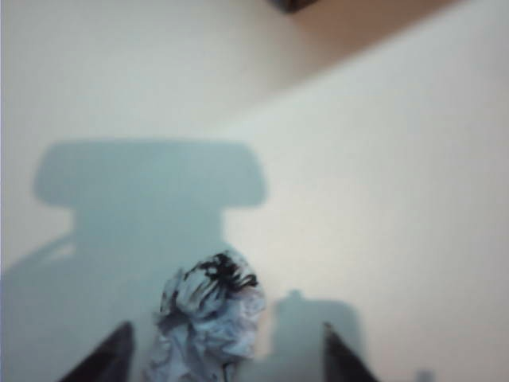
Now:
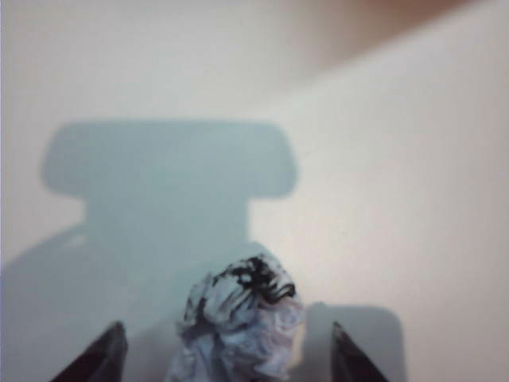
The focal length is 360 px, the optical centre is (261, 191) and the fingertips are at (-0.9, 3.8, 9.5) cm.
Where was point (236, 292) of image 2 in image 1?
[204, 283]
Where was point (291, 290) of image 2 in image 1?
[252, 280]
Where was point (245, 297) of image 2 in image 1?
[212, 287]
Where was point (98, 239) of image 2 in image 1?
[85, 245]
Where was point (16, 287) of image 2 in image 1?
[13, 293]
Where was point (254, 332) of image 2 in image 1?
[223, 319]
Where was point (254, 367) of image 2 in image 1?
[222, 348]
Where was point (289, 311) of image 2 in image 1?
[252, 299]
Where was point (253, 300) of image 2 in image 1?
[220, 290]
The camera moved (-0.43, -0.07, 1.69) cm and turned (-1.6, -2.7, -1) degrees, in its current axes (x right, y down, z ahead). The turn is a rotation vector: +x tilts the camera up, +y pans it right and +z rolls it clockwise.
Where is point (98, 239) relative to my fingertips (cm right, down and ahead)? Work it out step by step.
In image 1: (85, 245)
Lens distortion: small
With the camera's turn undone = (85, 245) rotated by (1.6, 2.7, 1) degrees = (105, 231)
Disparity in y = 231 - 239 = -8 px, too small to triangulate
Estimated depth ≈ 12.4 cm
Right of the camera = (x - centre x) · depth / focal length = (98 - 261) · 12.4 / 360 = -5.6 cm
Down from the camera = (y - centre y) · depth / focal length = (239 - 191) · 12.4 / 360 = 1.7 cm
From the fingertips = (right, down, depth) - fingertips = (-5.6, 1.7, 12.4) - (-0.9, 3.8, 9.5) = (-4.7, -2.1, 2.9) cm
If I closed now, would that point be between the fingertips? no
